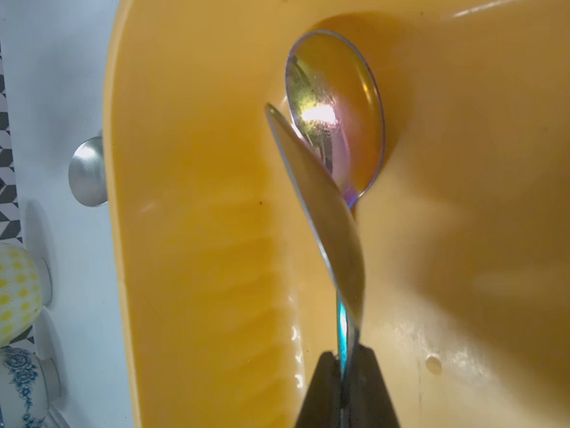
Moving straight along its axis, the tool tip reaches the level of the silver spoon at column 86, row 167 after 18.9 centimeters.
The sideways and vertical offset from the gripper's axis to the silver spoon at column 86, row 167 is 20.8 centimeters to the left and 3.3 centimeters down.
